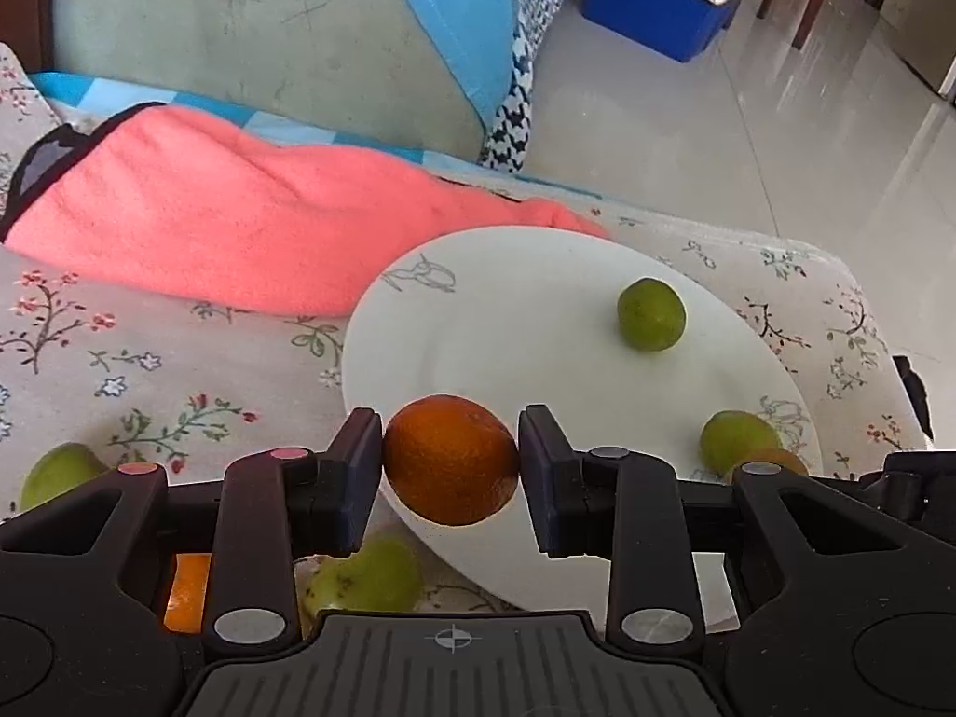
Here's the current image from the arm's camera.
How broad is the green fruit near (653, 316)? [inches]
1.3 in

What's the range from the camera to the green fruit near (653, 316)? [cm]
30.1 cm

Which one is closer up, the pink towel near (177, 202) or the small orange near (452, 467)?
The small orange

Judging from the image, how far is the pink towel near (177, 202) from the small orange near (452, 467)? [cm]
21.1 cm

